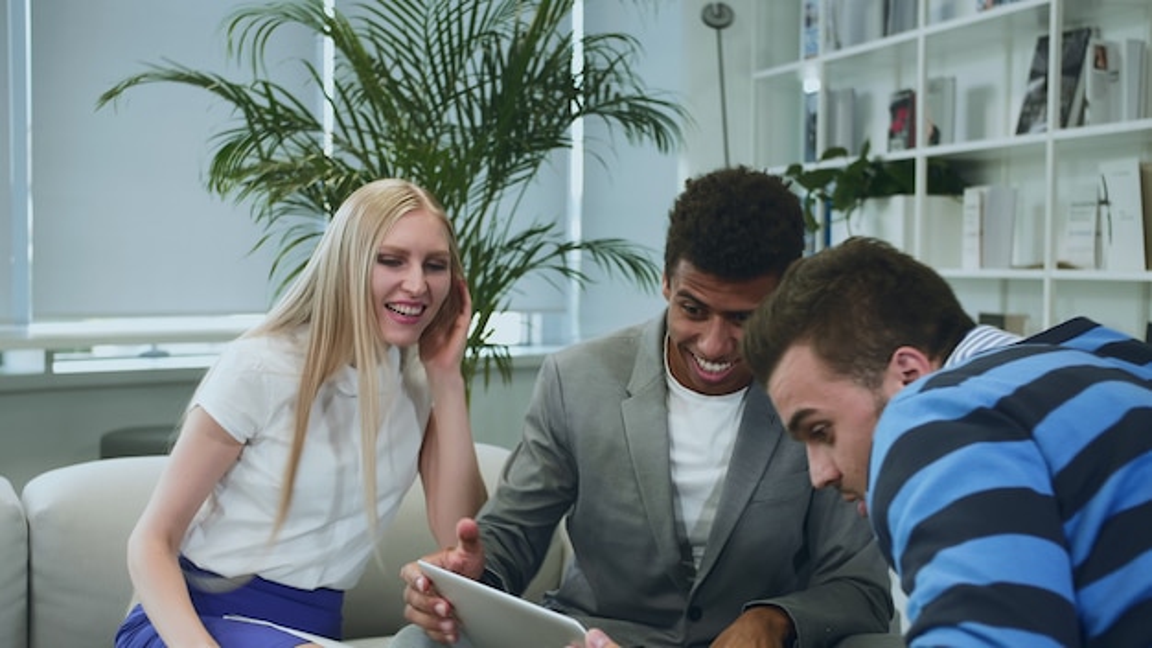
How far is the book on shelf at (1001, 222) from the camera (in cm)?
350.6
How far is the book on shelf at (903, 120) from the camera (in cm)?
385.0
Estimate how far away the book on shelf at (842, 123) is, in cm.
418.0
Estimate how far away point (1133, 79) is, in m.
3.12
